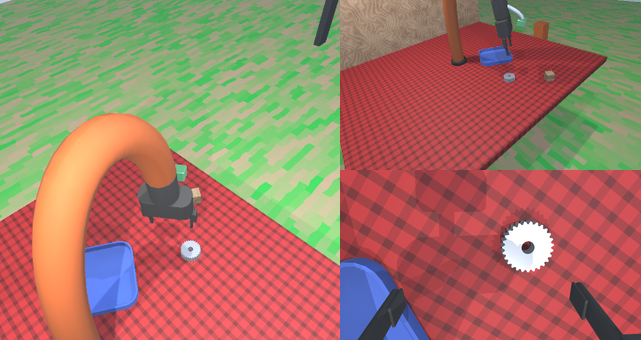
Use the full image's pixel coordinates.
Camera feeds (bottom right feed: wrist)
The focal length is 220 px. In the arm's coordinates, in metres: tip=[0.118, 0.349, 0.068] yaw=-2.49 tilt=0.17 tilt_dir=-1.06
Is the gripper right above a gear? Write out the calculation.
Gear: pixel (535, 248)
Going straight down, the gripper lands at: (483, 246)
Error right in the image ~ 0.054 m
Error up in the image ~ -0.001 m
Image right, in the arm's axes = (cos(yaw), sin(yaw)) = (cos(-2.49), sin(-2.49)) = (-0.795, -0.606)
Image up, in the arm's axes = (-sin(yaw), cos(yaw)) = (0.606, -0.795)
Move = error right * image right + error up * image up = 0.054 * (-0.795, -0.606) + (-0.001) * (0.606, -0.795) = (-0.044, -0.032) m
Goal = tip + move = (0.118, 0.349) + (-0.044, -0.032) = (0.074, 0.317) m
Distance to move = sqrt((-0.044)**2 + (-0.032)**2) = 0.054 m
Lined up (within 0.02 m)? 0.054 >= 0.02, so no
